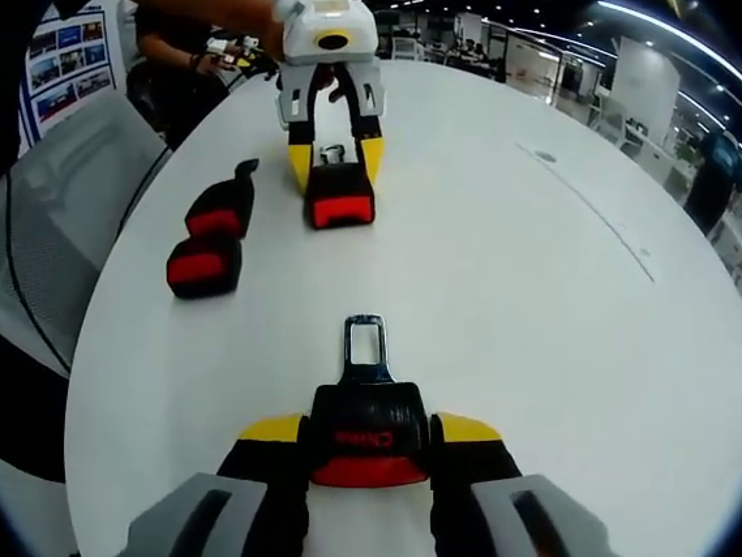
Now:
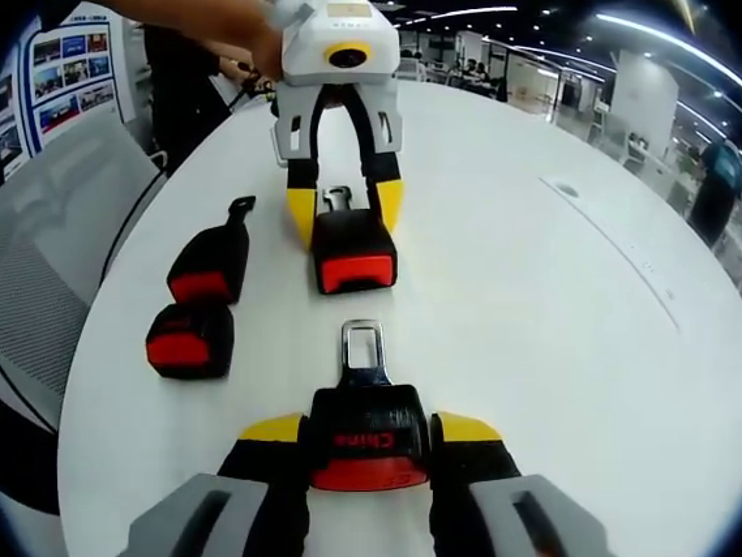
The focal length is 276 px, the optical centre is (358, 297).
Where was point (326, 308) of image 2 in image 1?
[318, 240]
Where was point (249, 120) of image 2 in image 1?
[249, 96]
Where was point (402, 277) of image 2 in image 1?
[382, 219]
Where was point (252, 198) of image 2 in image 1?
[255, 160]
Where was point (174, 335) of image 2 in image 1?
[191, 256]
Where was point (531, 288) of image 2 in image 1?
[502, 230]
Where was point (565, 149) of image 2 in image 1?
[554, 126]
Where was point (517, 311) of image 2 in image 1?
[487, 245]
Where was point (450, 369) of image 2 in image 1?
[424, 284]
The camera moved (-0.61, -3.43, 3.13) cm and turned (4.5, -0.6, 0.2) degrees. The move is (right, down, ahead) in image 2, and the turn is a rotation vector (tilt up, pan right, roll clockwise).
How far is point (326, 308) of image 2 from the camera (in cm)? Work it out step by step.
In image 1: (318, 240)
Lens distortion: small
Without the rotation = (318, 240) rotated by (-4.5, 0.6, -0.2) degrees = (321, 262)
Shift in y = 262 - 308 = -46 px
Pixels from centre = 262 - 297 = -35 px
Depth = (focal length × move down - pixels from centre × move ahead) / shift = (276 × (-3.43) - (-35) × 3.13) / (-46) = (-946.68 - (-109.55)) / (-46) = -837.13 / (-46) = 18.2 cm
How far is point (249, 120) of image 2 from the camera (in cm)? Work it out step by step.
In image 1: (249, 96)
Lens distortion: too large to triangulate
Depth ≈ 62.9 cm
